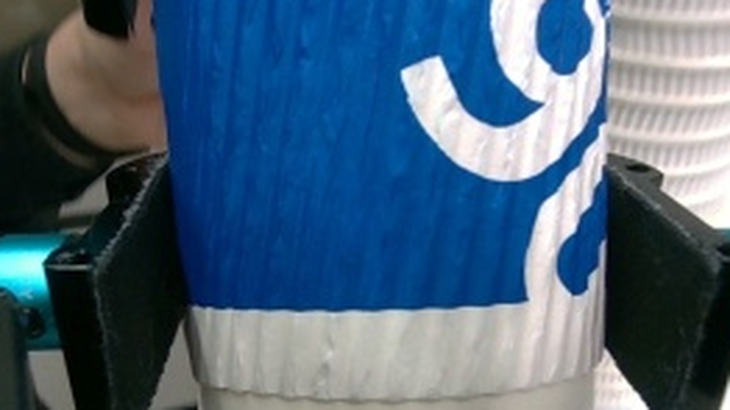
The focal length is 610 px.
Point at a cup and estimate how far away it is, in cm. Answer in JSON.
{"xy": [383, 20], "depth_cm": 7.3}
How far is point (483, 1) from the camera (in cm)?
7.3
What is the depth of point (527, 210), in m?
0.080
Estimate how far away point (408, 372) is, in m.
0.083
